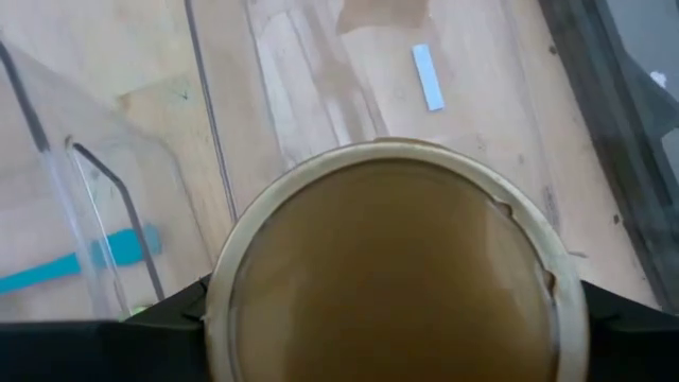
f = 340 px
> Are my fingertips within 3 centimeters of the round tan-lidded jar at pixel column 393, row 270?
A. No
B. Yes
A
